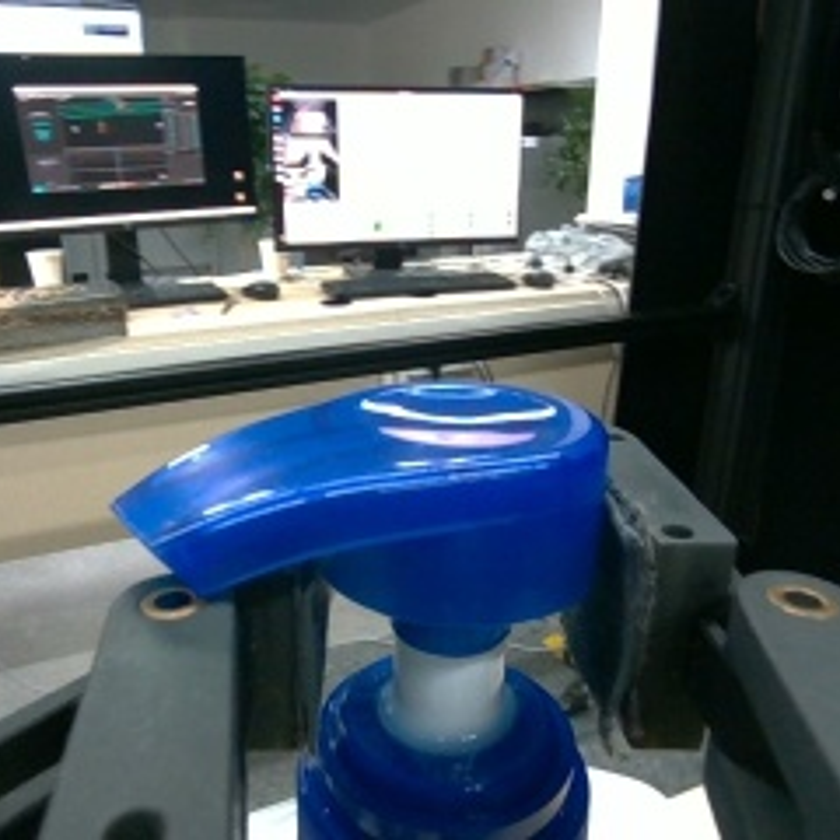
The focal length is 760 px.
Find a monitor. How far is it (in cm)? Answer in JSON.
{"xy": [397, 159], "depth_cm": 175.5}
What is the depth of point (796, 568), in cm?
138.4
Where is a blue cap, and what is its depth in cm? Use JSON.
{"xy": [418, 484], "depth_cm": 7.4}
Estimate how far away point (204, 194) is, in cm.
174.3
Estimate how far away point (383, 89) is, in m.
1.699
